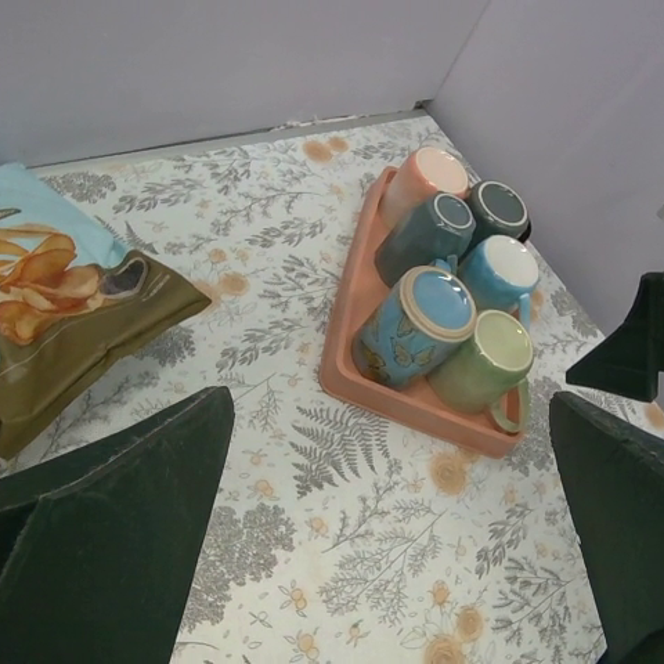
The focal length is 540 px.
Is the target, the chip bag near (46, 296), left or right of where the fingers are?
Left.
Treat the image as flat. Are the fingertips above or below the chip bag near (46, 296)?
Below.
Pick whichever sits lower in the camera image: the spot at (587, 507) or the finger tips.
The spot at (587, 507).
